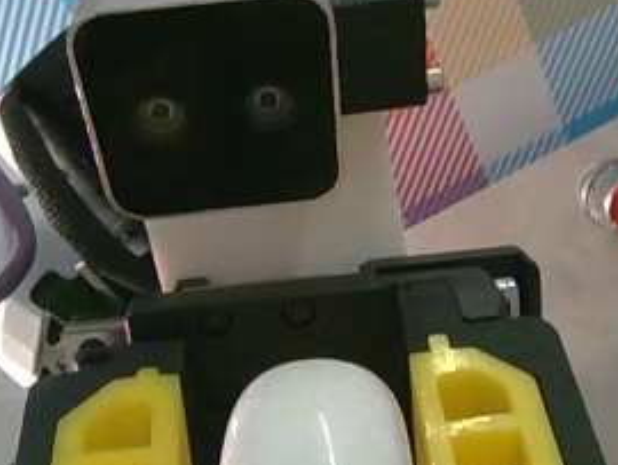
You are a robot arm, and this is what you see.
Estimate the camera's range to point [296, 81].
(A) 280 mm (B) 539 mm (C) 1037 mm (D) 146 mm
Answer: D
How far from the camera would you say point [461, 230] is?
(A) 493 mm (B) 319 mm (C) 207 mm (D) 762 mm
Answer: D
Along the viewing direction, how far away is point [365, 134]?
(A) 75 mm (B) 173 mm (C) 49 mm (D) 114 mm
Answer: B
Give the depth of point [248, 459] relative to the camera.
(A) 87 mm (B) 157 mm (C) 284 mm (D) 514 mm
Answer: A
Measure how far point [156, 202] and point [598, 90] are from each other.
(A) 434 mm (B) 769 mm
Answer: B
What depth would a depth sensor at the camera report for point [156, 202]?
(A) 657 mm (B) 159 mm (C) 1333 mm (D) 324 mm
Answer: B
